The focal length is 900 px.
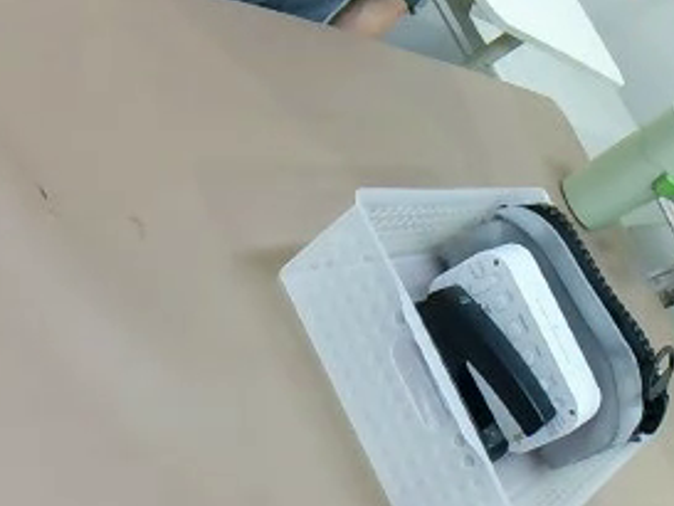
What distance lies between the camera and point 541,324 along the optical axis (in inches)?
22.76

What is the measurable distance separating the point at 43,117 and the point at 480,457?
282mm

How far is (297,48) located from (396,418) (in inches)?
12.86

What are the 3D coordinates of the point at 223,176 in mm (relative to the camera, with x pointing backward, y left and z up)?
(-525, 67, 46)

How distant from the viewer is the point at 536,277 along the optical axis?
1.961 ft

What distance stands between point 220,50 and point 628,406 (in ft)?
1.218

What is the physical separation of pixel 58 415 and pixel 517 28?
1138 millimetres

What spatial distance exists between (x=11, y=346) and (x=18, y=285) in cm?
3.1

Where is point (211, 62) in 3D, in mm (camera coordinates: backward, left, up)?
(-580, 82, 127)

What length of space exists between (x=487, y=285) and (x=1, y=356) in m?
0.346

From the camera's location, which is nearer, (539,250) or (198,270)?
(198,270)

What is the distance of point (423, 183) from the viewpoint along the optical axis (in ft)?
2.364

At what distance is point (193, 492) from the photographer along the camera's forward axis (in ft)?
1.276

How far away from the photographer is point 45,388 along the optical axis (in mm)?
358

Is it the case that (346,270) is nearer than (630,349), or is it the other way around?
(346,270)

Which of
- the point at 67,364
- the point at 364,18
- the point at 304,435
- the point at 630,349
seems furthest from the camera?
the point at 364,18

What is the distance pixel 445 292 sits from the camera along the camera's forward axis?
23.48 inches

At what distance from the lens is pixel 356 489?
471 mm

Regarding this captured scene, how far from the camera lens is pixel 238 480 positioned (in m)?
0.413

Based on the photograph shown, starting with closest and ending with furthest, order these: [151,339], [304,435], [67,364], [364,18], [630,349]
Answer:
[67,364]
[151,339]
[304,435]
[630,349]
[364,18]

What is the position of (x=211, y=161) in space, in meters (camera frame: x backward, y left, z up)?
(-0.522, 0.073, 0.055)

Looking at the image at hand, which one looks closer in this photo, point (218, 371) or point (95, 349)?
point (95, 349)

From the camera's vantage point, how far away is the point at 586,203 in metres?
0.983
